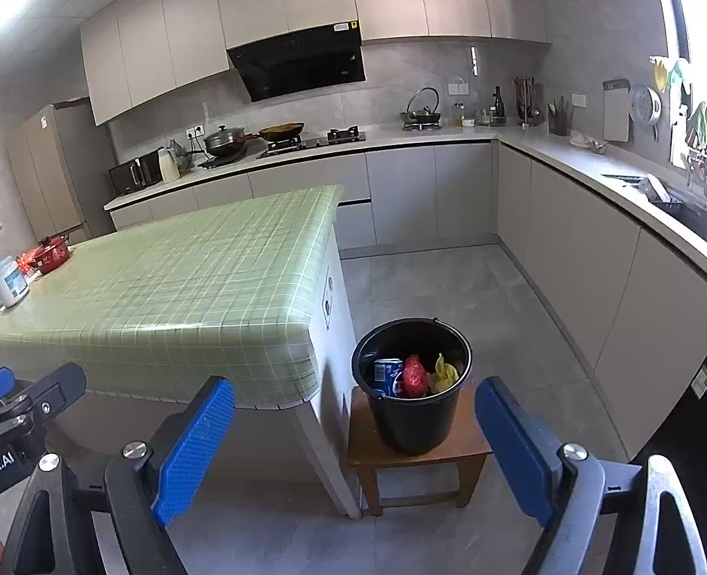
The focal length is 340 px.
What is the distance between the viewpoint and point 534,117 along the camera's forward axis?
2057mm

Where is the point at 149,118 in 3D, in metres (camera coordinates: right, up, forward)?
(-1.761, 1.459, 2.267)

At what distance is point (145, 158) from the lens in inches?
83.27

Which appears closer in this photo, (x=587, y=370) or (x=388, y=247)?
(x=587, y=370)

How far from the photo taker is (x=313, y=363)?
529mm

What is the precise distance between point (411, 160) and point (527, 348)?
1295 millimetres

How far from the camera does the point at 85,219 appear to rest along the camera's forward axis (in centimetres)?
199.9

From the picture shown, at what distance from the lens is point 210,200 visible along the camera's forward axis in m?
2.14

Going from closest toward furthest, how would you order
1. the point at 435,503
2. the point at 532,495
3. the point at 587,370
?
the point at 532,495, the point at 435,503, the point at 587,370

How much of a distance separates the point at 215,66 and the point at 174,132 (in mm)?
820

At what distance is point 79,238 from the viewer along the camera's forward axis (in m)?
2.07

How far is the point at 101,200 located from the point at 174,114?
3.114 ft

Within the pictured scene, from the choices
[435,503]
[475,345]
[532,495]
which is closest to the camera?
[532,495]

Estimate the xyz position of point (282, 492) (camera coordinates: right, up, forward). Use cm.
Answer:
(-26.0, -74.9, 105.5)

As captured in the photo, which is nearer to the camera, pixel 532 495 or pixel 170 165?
pixel 532 495

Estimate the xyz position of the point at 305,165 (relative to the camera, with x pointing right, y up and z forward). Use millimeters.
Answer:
(-301, 765, 2018)

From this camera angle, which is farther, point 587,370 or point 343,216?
point 343,216

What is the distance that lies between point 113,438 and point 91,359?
2.915 ft

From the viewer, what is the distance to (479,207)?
7.014 ft

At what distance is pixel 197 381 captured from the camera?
53.0cm

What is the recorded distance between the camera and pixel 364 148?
194.9 centimetres

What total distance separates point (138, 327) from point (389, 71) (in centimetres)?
238.8

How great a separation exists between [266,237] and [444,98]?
2142mm
